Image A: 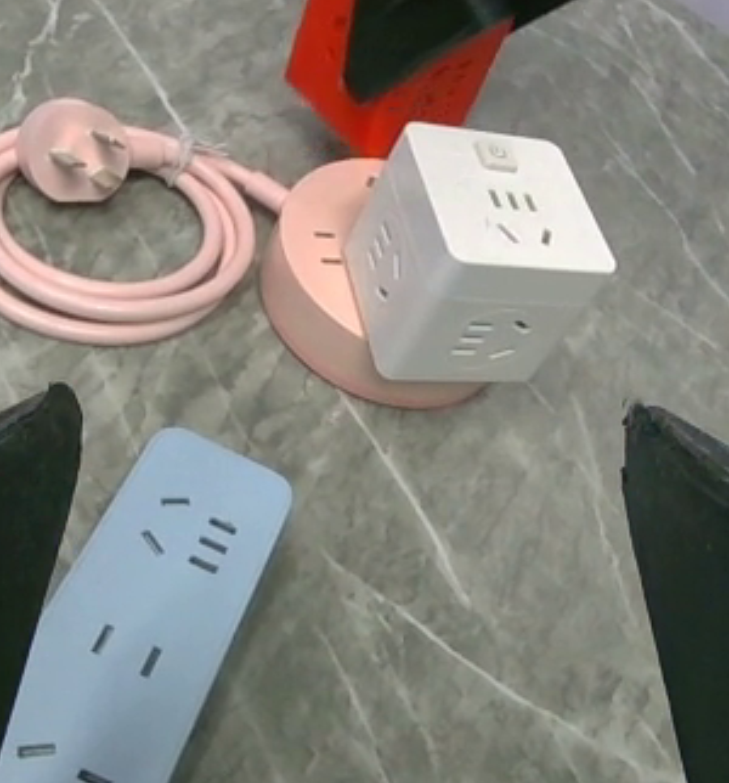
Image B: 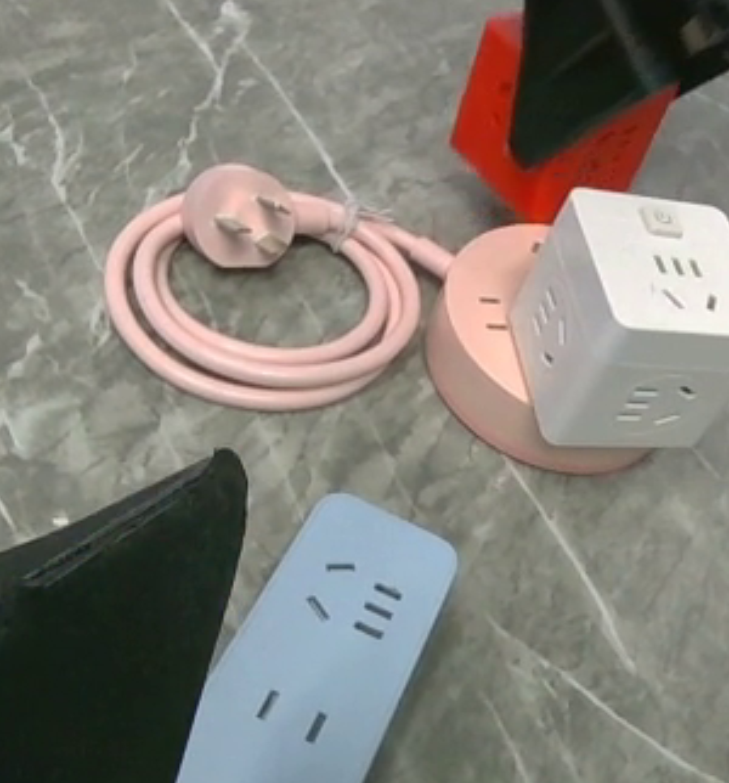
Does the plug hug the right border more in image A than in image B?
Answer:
no
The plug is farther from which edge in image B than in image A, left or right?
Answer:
left
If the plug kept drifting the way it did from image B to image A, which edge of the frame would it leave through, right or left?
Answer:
left
